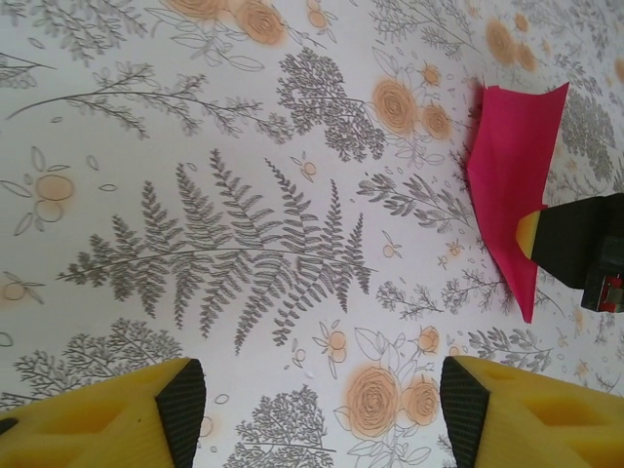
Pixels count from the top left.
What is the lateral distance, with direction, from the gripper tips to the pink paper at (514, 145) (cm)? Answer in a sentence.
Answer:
My estimate is 16.7 cm right.
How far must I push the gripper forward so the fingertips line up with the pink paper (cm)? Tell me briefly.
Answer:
Roughly 25.5 cm.
